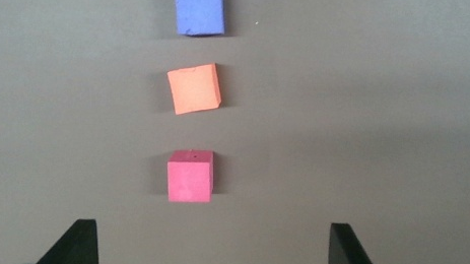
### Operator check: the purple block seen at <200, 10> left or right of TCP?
To line up with the purple block seen at <200, 10>, the gripper must shift left.

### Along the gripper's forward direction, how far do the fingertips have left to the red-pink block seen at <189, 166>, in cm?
To be level with the red-pink block seen at <189, 166>, the gripper must still advance 38.6 cm.

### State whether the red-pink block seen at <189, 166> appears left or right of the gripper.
With respect to the fingers, the red-pink block seen at <189, 166> is located on the left.

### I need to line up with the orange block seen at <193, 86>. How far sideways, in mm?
The left/right displacement of the orange block seen at <193, 86> relative to the tool tip is 53 mm to the left.

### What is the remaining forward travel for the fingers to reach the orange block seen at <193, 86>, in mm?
The remaining forward travel before the fingers are even with the orange block seen at <193, 86> is 383 mm.

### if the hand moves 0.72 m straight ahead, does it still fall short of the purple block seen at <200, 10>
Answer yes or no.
No.

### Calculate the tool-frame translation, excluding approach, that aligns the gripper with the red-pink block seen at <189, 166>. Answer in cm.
The in-plane displacement from the gripper axis to the red-pink block seen at <189, 166> amounts to 6.0 cm to the left and 6.9 cm down.

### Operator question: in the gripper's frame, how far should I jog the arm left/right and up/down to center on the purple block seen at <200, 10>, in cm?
To line the gripper up with the purple block seen at <200, 10> in its own frame, it should move 4.2 cm to the left and 14.5 cm up.

